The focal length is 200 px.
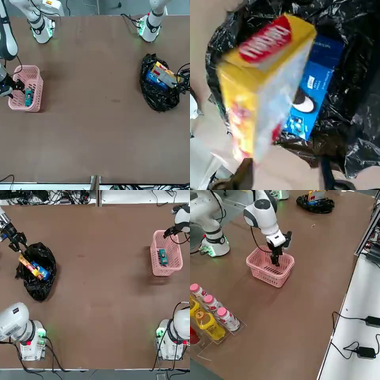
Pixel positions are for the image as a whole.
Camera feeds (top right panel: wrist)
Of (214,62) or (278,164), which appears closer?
(214,62)

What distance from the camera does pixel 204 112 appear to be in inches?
22.60

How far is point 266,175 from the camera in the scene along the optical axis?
77.2 centimetres

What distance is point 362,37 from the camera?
0.233 meters

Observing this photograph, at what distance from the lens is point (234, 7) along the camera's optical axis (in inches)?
11.02

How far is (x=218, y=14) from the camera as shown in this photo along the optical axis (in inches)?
11.81

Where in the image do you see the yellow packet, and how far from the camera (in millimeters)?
[260, 78], 137 millimeters

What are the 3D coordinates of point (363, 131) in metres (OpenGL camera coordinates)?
(0.084, -0.039, -0.211)

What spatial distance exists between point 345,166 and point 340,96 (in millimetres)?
105

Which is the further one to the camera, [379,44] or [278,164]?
[278,164]

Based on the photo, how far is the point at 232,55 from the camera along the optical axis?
0.472 feet

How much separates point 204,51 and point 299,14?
0.213 meters

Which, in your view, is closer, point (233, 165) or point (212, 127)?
point (212, 127)

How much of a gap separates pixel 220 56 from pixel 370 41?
0.686ft

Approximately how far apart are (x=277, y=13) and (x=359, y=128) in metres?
0.166

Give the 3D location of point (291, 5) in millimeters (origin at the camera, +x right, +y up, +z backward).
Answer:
(8, 102, -234)

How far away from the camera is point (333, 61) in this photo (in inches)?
8.97

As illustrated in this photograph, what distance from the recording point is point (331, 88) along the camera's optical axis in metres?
0.308
